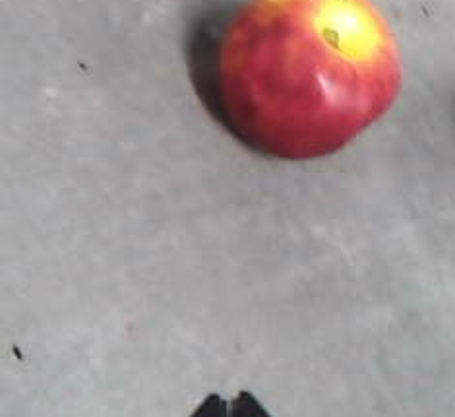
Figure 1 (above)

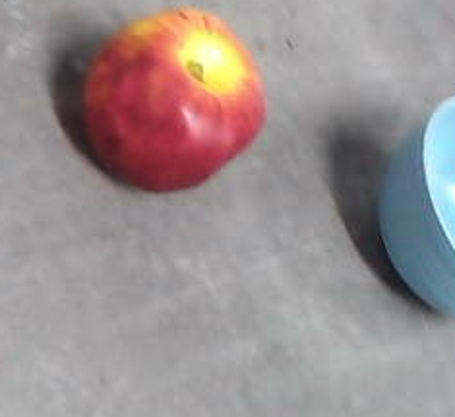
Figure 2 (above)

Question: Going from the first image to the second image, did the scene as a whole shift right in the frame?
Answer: No

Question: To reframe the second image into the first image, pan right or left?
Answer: Left

